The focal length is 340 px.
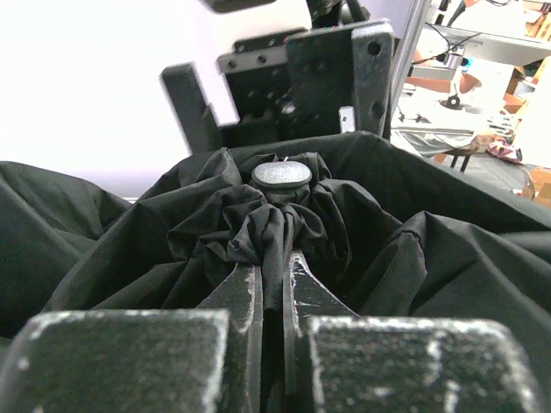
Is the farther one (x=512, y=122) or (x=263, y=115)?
(x=512, y=122)

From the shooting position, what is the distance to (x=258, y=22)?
0.712ft

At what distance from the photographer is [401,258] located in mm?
139

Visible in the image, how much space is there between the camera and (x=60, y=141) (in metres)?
0.793

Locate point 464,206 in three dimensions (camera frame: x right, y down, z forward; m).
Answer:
(0.098, 0.000, 0.174)

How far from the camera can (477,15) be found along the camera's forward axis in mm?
868

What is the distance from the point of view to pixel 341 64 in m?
0.216

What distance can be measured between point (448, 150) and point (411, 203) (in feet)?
4.437

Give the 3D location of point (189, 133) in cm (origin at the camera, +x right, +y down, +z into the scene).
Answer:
(-5.9, -5.1, 23.7)

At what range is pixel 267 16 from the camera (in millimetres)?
214

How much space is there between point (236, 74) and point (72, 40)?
0.628m

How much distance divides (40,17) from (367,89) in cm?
72.8

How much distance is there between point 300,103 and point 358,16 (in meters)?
0.135

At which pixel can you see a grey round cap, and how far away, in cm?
[281,174], 15.3 cm

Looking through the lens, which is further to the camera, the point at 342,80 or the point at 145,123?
the point at 145,123

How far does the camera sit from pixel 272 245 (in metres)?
0.118

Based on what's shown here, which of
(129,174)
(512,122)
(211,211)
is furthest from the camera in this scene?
(512,122)

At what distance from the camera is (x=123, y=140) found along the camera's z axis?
32.12 inches
